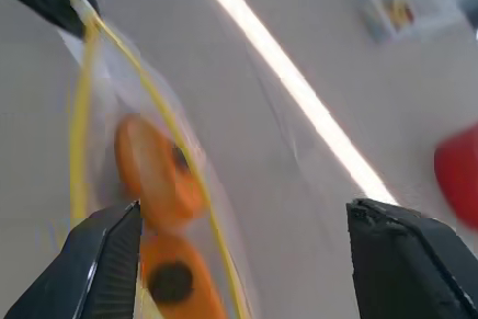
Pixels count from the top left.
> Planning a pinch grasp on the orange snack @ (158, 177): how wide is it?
3.7 cm.
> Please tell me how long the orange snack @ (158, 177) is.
7.3 cm.
